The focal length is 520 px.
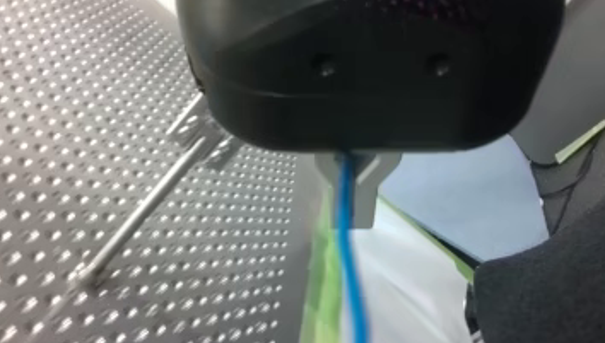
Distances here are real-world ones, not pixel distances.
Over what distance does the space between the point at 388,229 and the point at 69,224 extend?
0.466 metres

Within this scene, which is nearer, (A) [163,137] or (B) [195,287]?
(B) [195,287]

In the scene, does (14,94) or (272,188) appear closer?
(14,94)

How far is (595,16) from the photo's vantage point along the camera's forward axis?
1.195m

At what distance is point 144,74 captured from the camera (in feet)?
1.701

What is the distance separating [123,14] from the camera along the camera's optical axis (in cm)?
57.9

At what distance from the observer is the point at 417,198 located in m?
0.852

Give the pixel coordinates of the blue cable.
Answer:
(347, 251)

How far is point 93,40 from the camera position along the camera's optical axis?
499 mm

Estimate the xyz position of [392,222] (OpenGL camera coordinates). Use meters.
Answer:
(0.128, -0.073, -0.734)

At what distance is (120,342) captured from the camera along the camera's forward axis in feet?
0.939

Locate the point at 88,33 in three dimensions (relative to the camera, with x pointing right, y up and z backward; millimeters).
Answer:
(-200, 129, -496)

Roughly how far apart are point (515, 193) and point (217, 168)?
36.54 inches

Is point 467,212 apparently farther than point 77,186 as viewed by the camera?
Yes

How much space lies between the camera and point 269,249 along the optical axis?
45.1 cm

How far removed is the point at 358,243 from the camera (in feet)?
1.961

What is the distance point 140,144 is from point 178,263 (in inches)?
4.69

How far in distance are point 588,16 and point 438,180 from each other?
635 mm
